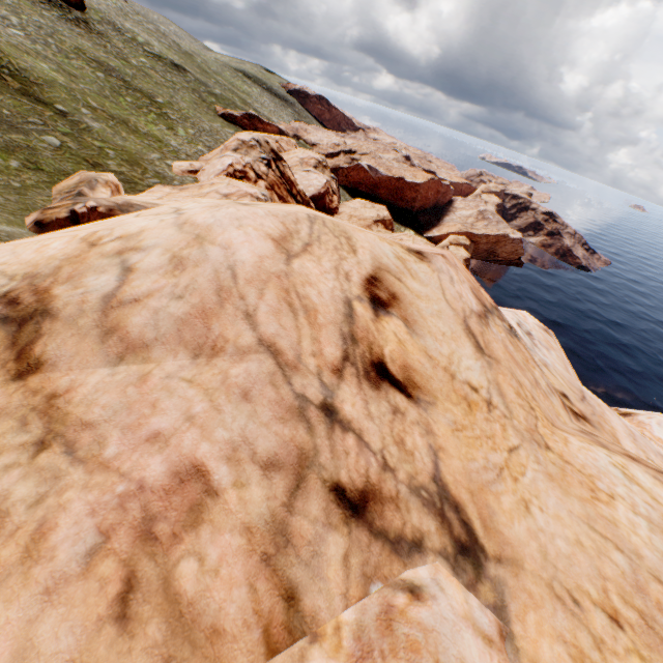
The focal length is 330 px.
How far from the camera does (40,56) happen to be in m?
37.1

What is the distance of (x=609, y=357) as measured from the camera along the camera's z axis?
58.6m

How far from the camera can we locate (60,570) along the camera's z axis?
2.31 m

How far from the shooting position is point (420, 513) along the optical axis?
338cm

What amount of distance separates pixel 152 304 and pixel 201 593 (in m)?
2.89

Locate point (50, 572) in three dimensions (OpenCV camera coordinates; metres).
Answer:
(-1.94, 1.66, 2.29)

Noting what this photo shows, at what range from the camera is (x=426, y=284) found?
6.93 m

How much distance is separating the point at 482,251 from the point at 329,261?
80898 mm

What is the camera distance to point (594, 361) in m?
56.2

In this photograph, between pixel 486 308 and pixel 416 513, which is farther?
pixel 486 308

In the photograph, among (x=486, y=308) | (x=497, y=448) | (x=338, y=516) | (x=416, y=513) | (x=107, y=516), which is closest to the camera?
(x=107, y=516)

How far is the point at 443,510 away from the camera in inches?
140

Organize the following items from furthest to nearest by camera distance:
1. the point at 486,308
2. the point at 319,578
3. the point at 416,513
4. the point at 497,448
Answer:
the point at 486,308 > the point at 497,448 > the point at 416,513 > the point at 319,578

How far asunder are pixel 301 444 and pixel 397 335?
269 centimetres

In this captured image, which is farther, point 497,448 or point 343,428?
point 497,448

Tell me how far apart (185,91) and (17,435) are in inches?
2903

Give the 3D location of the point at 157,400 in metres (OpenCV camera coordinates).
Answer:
(-1.72, 0.68, 3.29)

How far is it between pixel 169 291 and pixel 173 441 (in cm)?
186

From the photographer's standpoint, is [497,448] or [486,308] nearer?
[497,448]

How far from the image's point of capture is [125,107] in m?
41.8

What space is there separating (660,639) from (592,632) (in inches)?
39.1

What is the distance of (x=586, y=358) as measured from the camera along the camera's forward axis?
56.1 metres

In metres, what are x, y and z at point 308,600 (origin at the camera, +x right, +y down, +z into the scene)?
(-0.18, 2.13, 2.63)
